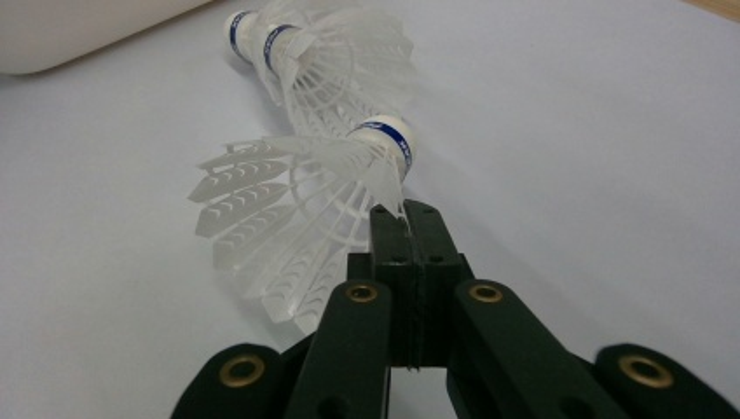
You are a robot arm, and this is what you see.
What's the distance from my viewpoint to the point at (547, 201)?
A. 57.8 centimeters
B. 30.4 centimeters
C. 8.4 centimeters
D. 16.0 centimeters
D
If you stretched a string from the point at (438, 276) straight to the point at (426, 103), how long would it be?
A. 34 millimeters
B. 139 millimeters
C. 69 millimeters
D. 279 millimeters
B
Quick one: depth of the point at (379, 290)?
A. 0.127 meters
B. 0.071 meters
B
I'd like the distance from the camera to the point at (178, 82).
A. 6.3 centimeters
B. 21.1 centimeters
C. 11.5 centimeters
B
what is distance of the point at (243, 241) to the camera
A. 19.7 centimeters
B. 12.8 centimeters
B
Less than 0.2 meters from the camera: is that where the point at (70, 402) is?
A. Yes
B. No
A
